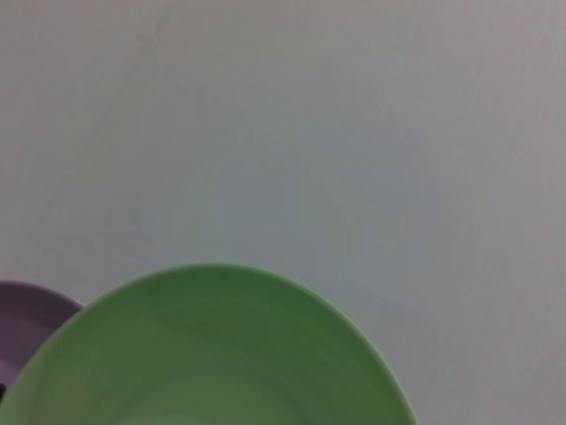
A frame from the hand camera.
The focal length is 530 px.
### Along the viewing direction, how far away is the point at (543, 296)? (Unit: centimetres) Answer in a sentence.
The scene depth at the point at (543, 296) is 54.7 cm.

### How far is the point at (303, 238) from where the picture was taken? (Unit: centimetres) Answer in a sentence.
Along the camera's viewing axis, the point at (303, 238) is 58.8 cm out.

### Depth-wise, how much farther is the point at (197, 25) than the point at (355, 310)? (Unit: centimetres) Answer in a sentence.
Behind the point at (355, 310), at a greater camera distance, sits the point at (197, 25), by 13.9 cm.

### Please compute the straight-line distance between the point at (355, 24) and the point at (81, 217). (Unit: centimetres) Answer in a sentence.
The 3D distance between the point at (355, 24) and the point at (81, 217) comes to 40.6 cm.

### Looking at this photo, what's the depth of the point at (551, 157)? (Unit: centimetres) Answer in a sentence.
In camera coordinates, the point at (551, 157) has a depth of 59.7 cm.

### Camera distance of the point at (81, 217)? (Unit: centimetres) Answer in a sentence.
As far as I can tell, the point at (81, 217) is 60.7 cm from the camera.

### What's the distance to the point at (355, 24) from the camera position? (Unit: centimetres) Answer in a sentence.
The z-distance from the camera to the point at (355, 24) is 68.0 cm.

